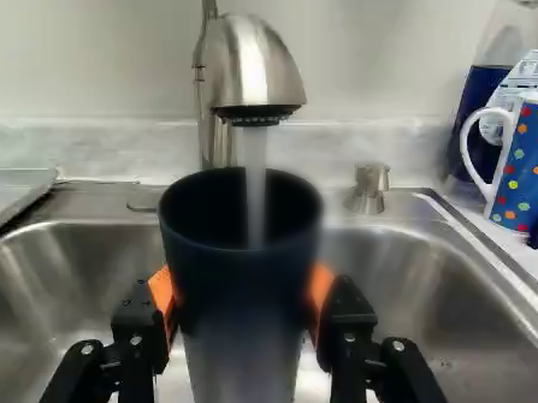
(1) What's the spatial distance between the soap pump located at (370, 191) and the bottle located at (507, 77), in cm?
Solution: Looks like 19.0 cm.
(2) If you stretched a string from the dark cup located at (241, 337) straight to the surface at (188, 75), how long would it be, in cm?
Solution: Roughly 39.7 cm in a straight line.
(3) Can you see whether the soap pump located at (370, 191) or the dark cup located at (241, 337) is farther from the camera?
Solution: I think the soap pump.
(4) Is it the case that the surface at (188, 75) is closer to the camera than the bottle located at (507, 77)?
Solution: No.
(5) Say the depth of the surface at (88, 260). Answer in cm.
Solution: 36.0 cm from the camera.
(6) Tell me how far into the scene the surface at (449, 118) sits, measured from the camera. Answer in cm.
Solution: I'd say 44.9 cm.
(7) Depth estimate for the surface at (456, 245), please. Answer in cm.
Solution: About 33.3 cm from the camera.
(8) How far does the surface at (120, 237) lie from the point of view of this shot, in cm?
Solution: 35.4 cm.
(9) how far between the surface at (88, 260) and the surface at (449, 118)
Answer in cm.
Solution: About 54.7 cm, straight-line.
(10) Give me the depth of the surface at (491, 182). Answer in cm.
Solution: The camera is 37.9 cm from the surface at (491, 182).
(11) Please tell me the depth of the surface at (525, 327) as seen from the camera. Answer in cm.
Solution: Maybe 24.5 cm.
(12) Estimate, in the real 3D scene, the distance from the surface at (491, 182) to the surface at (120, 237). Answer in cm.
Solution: 46.8 cm or so.
